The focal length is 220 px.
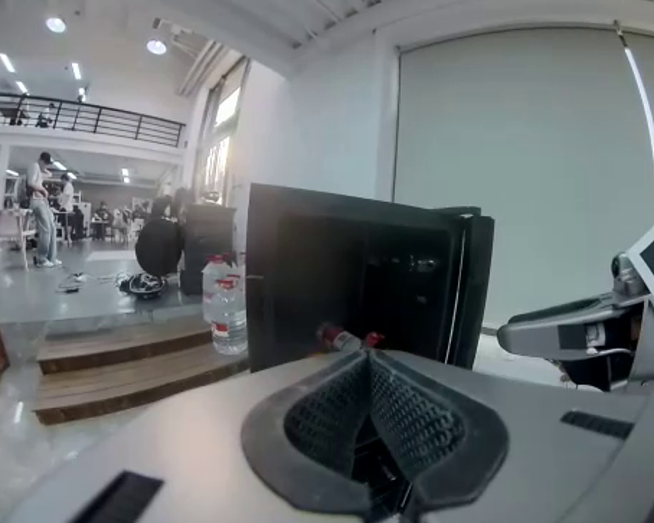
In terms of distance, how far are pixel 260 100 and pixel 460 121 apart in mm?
2648

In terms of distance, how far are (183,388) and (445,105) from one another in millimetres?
2683

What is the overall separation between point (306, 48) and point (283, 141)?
1134 millimetres

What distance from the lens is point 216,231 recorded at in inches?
88.71

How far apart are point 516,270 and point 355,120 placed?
164.6 centimetres

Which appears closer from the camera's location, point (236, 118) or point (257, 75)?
point (257, 75)

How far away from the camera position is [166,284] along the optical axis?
2.154 meters

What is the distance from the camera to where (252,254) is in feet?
0.912

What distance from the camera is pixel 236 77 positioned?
4.042 m

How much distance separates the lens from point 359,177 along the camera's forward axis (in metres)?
1.549

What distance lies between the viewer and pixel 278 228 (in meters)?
0.287

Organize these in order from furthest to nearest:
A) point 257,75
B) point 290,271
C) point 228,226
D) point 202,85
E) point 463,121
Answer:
point 202,85 > point 257,75 > point 228,226 > point 463,121 > point 290,271

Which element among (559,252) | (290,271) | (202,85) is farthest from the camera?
(202,85)

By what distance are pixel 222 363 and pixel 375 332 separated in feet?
4.346

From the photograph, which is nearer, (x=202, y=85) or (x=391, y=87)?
(x=391, y=87)

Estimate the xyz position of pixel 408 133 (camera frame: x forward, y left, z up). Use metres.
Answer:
(1.491, -0.628, 1.037)

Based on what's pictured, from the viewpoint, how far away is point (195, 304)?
1.914 metres

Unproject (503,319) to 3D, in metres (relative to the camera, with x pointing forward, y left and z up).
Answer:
(1.155, -1.164, -0.417)

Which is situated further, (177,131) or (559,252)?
(177,131)

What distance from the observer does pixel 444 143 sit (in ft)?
4.300

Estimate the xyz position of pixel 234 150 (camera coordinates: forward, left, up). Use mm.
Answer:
(3080, 1485, 1674)

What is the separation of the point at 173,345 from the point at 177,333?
10.6 centimetres

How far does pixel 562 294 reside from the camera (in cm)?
88.0
